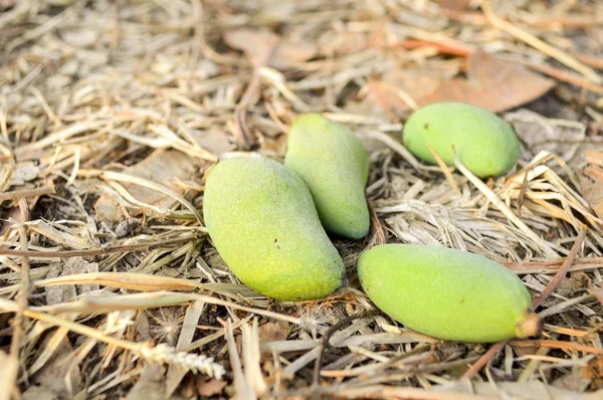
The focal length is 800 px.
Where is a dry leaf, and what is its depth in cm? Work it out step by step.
Position in the image: (492, 84)
Opposite edges: (419, 100), (553, 80)
Size in the image = √((553 − 419)² + (100 − 80)²) = 135 px
Real size ≈ 7.9 cm
Depth = focal length × real size / size in the image = 800 × 7.9 / 135 = 46.8 cm
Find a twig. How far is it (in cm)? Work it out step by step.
Position in the image: (22, 286)
Opposite edges: (18, 363), (26, 202)
Size in the image = √((26 − 18)² + (363 − 202)²) = 161 px
Real size ≈ 6.1 cm
Depth = focal length × real size / size in the image = 800 × 6.1 / 161 = 30.3 cm
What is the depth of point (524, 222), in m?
0.37
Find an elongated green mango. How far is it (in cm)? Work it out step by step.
Position in the image: (448, 292)
Opposite edges: (358, 266), (539, 319)
Size in the image = √((539 − 358)² + (319 − 266)²) = 189 px
Real size ≈ 7.2 cm
Depth = focal length × real size / size in the image = 800 × 7.2 / 189 = 30.5 cm
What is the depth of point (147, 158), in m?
0.42
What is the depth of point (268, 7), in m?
0.57
